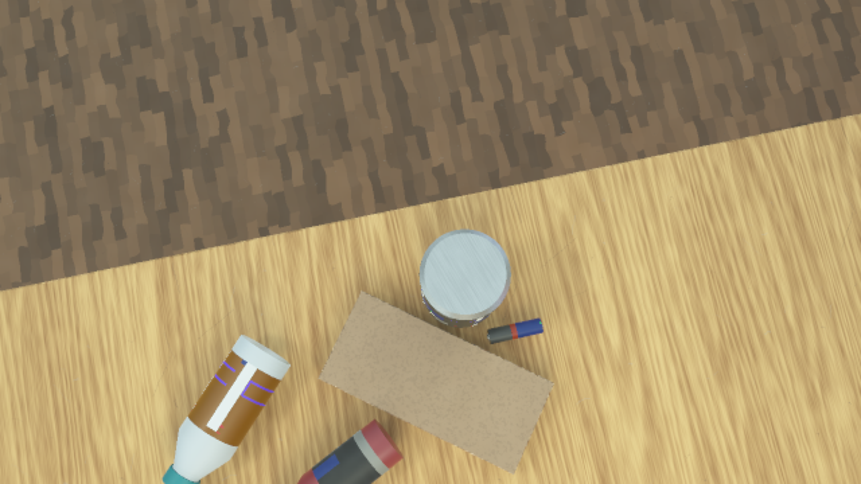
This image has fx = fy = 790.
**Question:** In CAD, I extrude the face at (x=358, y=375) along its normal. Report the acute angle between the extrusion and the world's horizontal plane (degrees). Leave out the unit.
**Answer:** 90

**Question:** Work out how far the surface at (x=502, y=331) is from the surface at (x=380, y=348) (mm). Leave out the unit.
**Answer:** 113

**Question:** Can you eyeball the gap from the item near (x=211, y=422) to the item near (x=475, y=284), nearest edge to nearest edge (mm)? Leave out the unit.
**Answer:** 132

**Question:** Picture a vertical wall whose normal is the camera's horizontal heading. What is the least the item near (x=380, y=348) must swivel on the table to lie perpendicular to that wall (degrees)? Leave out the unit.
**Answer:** 64

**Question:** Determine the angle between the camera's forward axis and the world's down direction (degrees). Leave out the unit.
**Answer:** 10

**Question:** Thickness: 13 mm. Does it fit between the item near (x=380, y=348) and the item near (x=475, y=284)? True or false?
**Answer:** false

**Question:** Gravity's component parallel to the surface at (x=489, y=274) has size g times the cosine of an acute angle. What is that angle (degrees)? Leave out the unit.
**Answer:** 90

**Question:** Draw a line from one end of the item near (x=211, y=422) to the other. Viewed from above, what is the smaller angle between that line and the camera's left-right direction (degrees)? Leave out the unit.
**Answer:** 58

